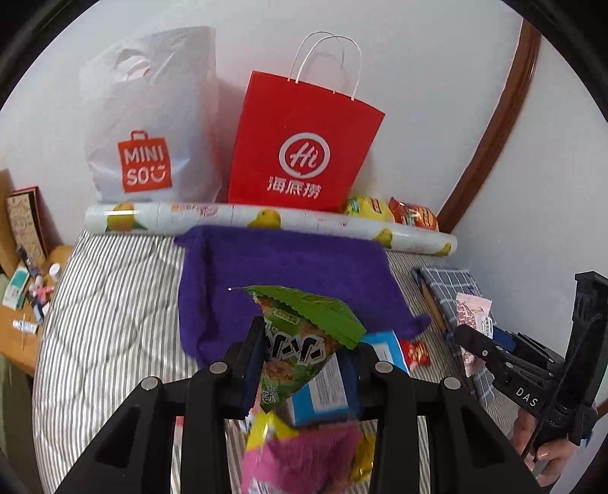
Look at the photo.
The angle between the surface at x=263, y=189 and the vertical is 0°.
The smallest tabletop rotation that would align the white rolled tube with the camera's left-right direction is 13°.
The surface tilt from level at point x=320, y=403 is 4°.
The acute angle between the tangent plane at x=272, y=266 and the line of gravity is 88°.
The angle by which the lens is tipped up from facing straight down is 51°.
